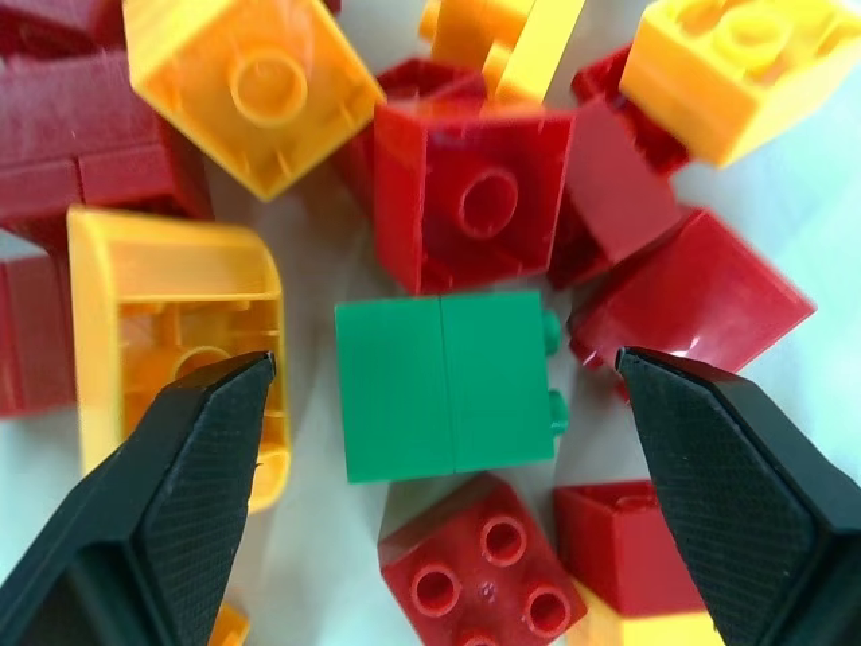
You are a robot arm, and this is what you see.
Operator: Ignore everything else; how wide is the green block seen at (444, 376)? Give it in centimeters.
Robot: 4.0 cm
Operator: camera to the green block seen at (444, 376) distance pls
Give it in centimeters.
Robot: 10.4 cm
